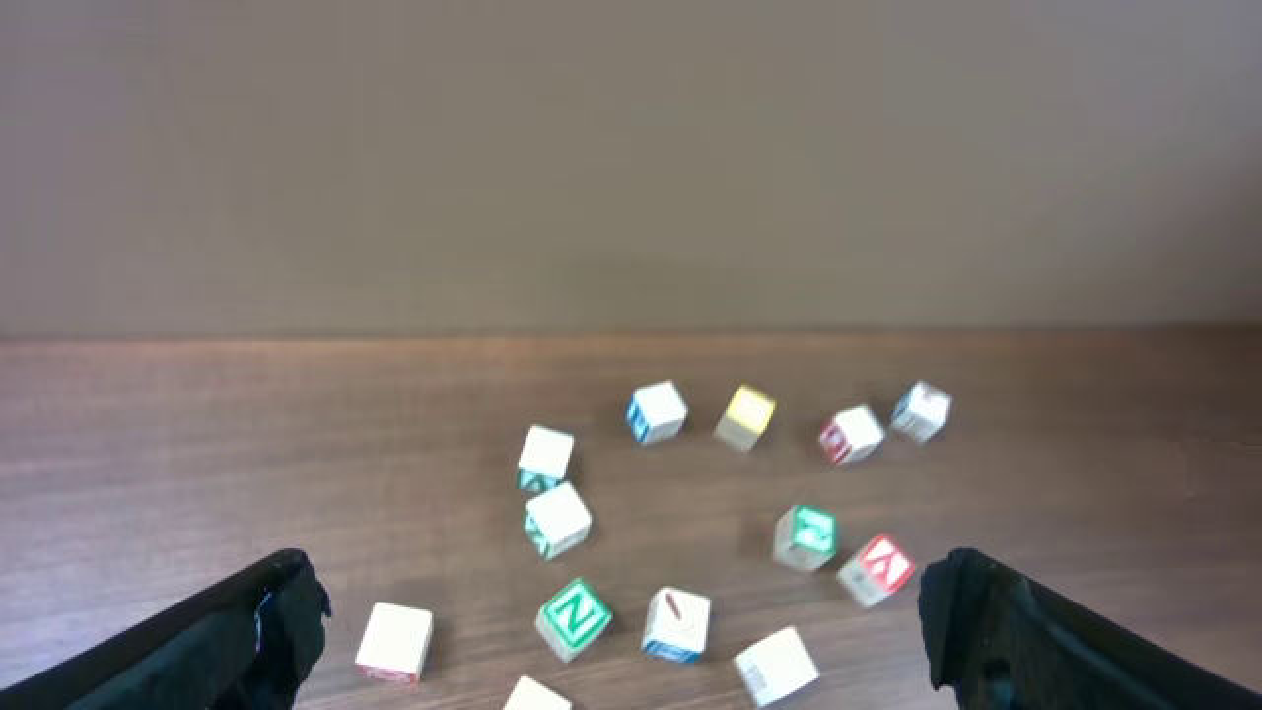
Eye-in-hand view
the red-printed white cube located at [878, 570] distance from viewpoint: 40.6 centimeters.
the blue-printed cube located at [655, 411]_width: 4.2 centimeters.
depth reading for the blue-printed cube located at [655, 411]: 44.7 centimeters.
the red-printed white cube located at [878, 570] real width: 4.3 centimeters.
spatial distance the blue-printed cube located at [655, 411] to the red-printed white cube located at [878, 570]: 17.7 centimeters.
